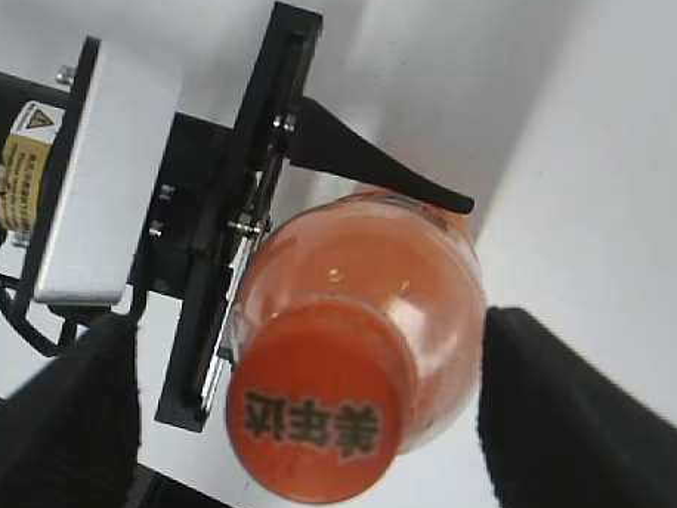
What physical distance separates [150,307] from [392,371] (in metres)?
0.285

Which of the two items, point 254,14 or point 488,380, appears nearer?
point 488,380

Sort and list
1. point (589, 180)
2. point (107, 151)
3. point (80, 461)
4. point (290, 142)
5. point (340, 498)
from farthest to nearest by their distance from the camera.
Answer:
1. point (589, 180)
2. point (290, 142)
3. point (107, 151)
4. point (340, 498)
5. point (80, 461)

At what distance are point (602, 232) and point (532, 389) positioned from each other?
0.254m

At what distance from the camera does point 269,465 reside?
0.377 ft

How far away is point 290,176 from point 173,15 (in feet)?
0.329

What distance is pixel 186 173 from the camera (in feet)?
0.771

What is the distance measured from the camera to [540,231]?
0.337 meters

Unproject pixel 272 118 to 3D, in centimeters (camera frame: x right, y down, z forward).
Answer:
(-2.3, -4.8, 25.3)

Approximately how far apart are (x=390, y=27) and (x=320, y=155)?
0.377ft

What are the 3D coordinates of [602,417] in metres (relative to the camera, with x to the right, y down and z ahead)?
(0.030, 0.019, 0.086)

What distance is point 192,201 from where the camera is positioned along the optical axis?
23.2 centimetres

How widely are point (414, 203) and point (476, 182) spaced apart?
8.7 centimetres

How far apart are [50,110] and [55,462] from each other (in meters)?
0.188

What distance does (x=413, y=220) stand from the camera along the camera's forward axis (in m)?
0.169

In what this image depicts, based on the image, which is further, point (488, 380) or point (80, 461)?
point (488, 380)

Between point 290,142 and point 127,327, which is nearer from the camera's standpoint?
point 127,327

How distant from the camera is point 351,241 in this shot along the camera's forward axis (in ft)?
0.509

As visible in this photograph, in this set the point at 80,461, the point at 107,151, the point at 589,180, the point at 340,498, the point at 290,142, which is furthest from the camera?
the point at 589,180

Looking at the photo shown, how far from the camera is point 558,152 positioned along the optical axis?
1.084ft

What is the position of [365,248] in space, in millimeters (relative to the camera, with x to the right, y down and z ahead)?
(6, -1, 153)

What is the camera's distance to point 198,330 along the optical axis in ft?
0.870

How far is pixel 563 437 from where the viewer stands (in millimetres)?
88
